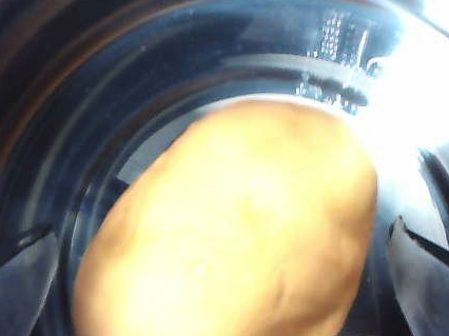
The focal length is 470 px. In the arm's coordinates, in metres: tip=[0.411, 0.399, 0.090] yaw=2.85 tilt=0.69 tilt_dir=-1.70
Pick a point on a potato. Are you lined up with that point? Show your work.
Potato: pixel (230, 240)
Where the gripper would land, going straight down: (222, 235)
Error right in the image ≈ 0.007 m
Error up in the image ≈ -0.006 m
Image right, in the arm's axes = (cos(yaw), sin(yaw)) = (cos(2.85), sin(2.85)) = (-0.958, 0.287)
Image up, in the arm's axes = (-sin(yaw), cos(yaw)) = (-0.287, -0.958)
Move = error right × image right + error up × image up = 0.007 × (-0.958, 0.287) + (-0.006) × (-0.287, -0.958) = (-0.005, 0.008) m
New position = tip + move = (0.411, 0.399) + (-0.005, 0.008) = (0.406, 0.407) m
Distance to move = √((-0.005)² + 0.008²) = 0.009 m
Lined up (within 0.02 m)? 0.009 < 0.02, so yes
